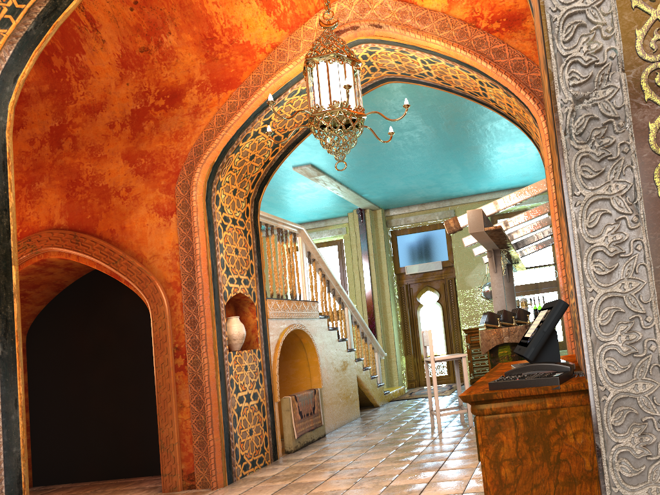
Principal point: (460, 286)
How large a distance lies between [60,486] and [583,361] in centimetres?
731

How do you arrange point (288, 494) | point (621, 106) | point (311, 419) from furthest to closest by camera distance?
1. point (311, 419)
2. point (288, 494)
3. point (621, 106)

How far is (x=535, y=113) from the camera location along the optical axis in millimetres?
5191

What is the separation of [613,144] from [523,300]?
7.87 meters

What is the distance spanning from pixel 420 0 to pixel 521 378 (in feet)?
15.2

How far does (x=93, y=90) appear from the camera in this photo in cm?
604

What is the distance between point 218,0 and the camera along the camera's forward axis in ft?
18.1

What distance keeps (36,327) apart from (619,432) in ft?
25.8

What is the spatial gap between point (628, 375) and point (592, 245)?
0.45 meters

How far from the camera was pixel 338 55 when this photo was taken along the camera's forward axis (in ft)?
14.5

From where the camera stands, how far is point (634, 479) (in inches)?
70.4

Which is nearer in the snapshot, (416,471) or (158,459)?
(416,471)

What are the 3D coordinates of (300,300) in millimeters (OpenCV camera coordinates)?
(-2287, 186, 7745)

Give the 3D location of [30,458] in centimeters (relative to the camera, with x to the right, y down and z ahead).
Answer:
(-536, 215, 686)

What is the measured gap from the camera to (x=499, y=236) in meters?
6.61

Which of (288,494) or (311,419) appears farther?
(311,419)

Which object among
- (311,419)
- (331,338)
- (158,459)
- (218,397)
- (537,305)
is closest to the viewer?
(218,397)

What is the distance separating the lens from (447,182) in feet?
38.5

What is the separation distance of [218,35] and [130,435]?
4.73m

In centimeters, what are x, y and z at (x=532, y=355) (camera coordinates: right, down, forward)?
(31, 30, 238)

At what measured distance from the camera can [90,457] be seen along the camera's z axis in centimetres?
674

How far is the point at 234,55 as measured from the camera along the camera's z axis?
578 centimetres

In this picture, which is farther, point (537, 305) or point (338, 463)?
point (537, 305)
